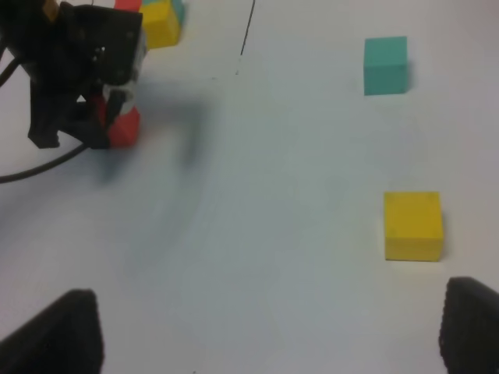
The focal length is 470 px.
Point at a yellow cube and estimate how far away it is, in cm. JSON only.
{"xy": [413, 226], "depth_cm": 33.5}
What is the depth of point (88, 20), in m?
0.368
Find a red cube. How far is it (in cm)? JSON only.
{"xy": [124, 125], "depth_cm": 45.8}
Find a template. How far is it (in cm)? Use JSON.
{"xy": [160, 22], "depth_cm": 54.1}
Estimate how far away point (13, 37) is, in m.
0.329
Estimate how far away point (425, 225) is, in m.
0.334
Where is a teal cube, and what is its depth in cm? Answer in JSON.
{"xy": [385, 66], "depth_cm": 43.4}
